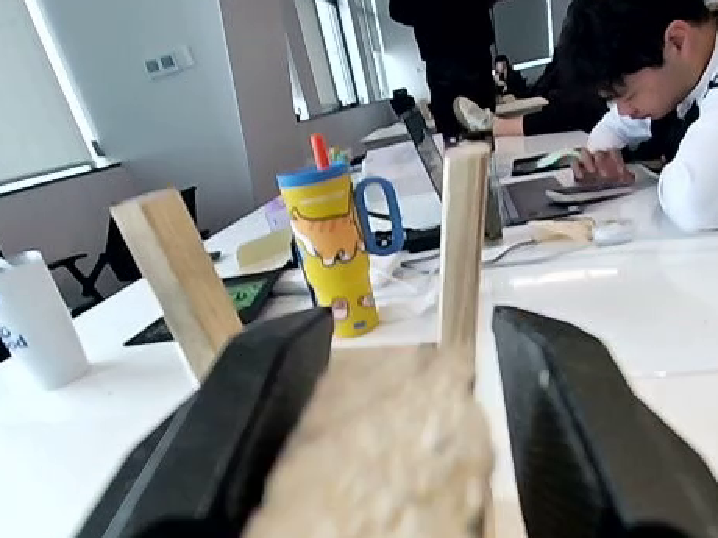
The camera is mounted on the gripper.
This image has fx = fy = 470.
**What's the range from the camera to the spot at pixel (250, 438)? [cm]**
Around 6.1cm.

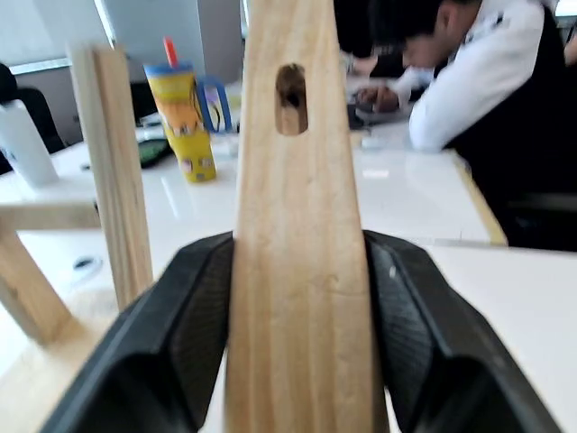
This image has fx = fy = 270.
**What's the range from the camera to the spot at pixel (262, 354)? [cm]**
Around 7.2cm.

